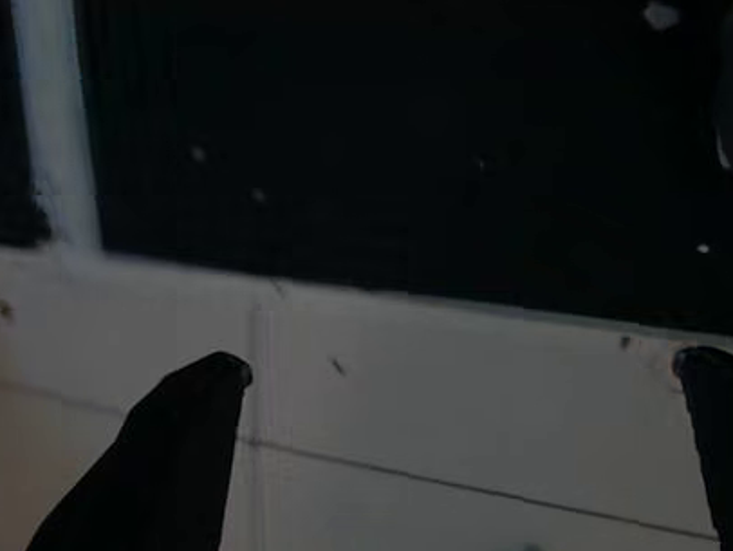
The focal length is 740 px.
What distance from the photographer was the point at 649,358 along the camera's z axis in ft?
1.872

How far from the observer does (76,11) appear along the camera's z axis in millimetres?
645

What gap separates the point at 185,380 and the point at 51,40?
2.191 feet

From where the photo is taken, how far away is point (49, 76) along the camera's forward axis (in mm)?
685

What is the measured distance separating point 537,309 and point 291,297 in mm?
212

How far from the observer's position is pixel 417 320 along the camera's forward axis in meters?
0.617

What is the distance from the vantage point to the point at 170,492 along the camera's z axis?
79 mm

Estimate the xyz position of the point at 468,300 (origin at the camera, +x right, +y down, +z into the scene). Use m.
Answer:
(0.085, 0.021, 0.599)

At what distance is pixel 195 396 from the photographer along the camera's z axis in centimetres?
9.3

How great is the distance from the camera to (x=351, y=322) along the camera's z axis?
25.10 inches

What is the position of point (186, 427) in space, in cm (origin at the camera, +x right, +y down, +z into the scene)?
(-2.1, 1.8, 8.7)

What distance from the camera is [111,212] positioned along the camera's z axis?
0.701 metres

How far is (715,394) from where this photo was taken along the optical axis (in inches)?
3.72

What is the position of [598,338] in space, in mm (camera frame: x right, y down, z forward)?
(187, 51, 578)
